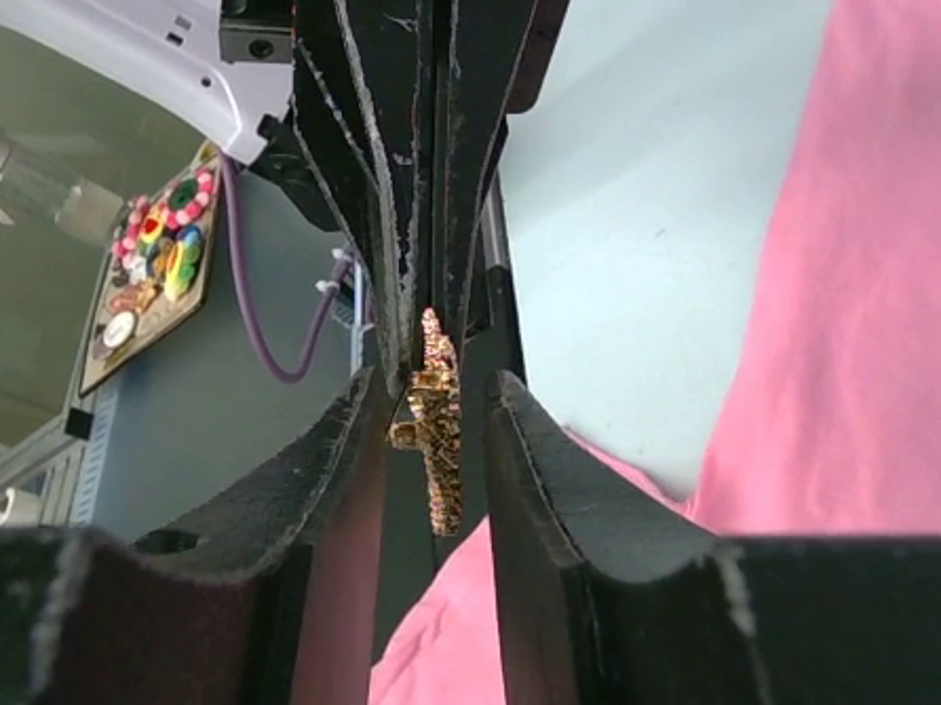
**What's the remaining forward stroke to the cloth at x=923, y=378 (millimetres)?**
About 87 millimetres, forward only.

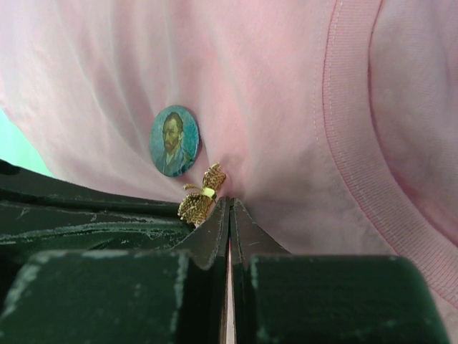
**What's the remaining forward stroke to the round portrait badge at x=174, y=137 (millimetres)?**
About 47 millimetres, forward only.

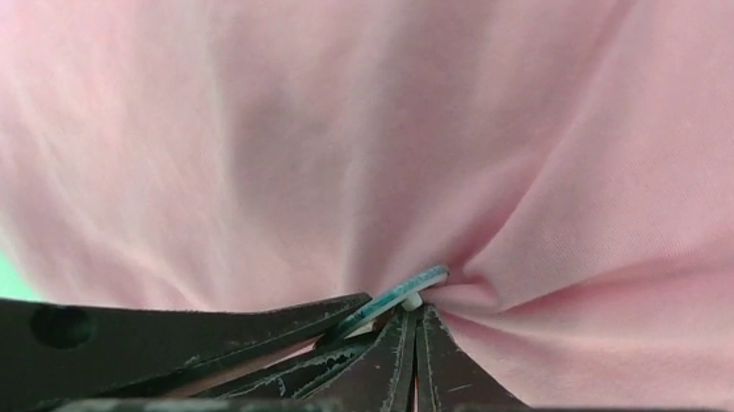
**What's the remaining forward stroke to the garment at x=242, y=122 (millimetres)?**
About 57 millimetres, forward only.

